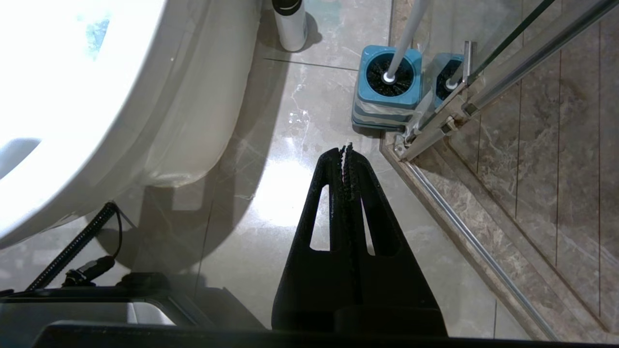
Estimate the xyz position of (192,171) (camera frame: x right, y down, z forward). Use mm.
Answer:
(-236, -9, 618)

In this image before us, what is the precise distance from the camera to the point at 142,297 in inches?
16.01

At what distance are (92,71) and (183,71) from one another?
0.359ft

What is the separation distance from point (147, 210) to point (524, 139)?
31.81 inches

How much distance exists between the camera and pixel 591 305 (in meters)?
0.589

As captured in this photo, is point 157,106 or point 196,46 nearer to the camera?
point 157,106

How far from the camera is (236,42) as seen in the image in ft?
2.008

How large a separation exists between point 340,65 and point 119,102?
20.65 inches

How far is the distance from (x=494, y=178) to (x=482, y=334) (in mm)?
304

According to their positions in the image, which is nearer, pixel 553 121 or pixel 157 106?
pixel 157 106

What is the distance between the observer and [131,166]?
1.150 feet

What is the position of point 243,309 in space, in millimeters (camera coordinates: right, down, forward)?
(-136, 266, 620)

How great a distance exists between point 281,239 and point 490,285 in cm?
41.7

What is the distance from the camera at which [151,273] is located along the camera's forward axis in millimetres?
581

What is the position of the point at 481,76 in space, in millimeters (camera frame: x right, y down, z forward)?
(169, -100, 310)

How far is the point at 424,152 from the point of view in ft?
2.014

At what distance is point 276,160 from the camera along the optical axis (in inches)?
26.27

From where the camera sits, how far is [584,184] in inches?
25.06

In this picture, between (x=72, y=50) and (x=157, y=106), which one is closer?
(x=157, y=106)

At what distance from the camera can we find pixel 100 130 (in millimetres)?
262

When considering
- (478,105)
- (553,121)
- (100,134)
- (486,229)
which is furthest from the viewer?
(553,121)

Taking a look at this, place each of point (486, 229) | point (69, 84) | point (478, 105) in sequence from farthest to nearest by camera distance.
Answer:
point (486, 229), point (69, 84), point (478, 105)

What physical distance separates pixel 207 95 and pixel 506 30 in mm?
445
